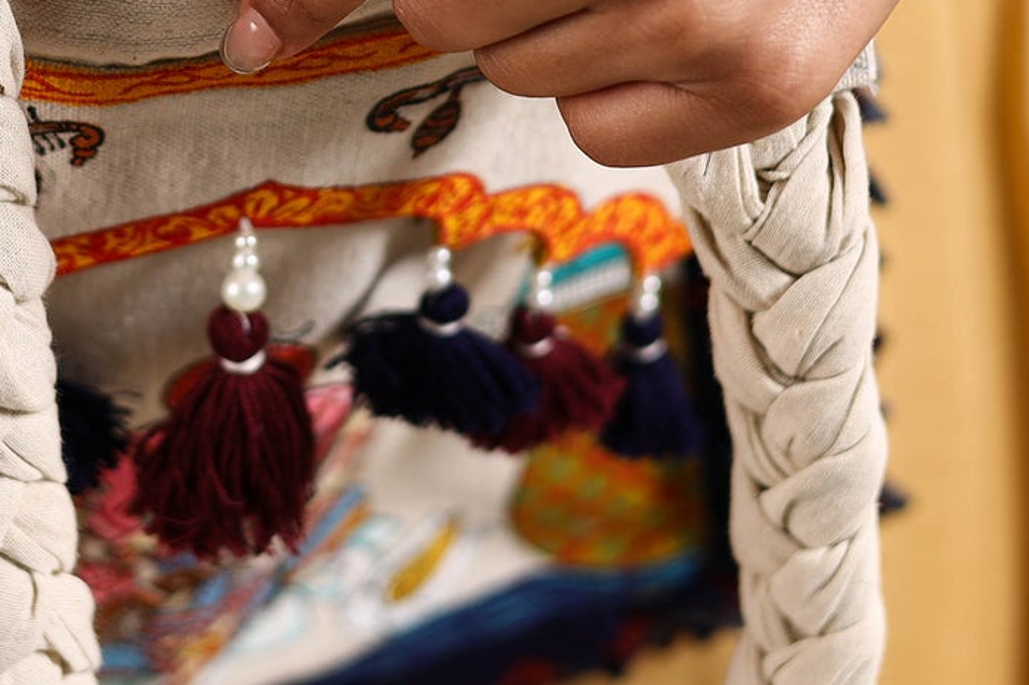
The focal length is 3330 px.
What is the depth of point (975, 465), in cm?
84.0
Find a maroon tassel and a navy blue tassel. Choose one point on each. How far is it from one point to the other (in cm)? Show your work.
Maroon tassel: pixel (229, 448), depth: about 64.6 cm
Navy blue tassel: pixel (439, 365), depth: about 66.5 cm
Gap in the image plane: about 4.4 cm
Depth gap = 66.5 - 64.6 = 1.9 cm
Straight-line distance = sqrt(gap in the image plane^2 + depth gap^2) = sqrt(4.4^2 + 1.9^2) = 4.8 cm
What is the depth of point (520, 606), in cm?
75.5
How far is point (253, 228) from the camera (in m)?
0.64
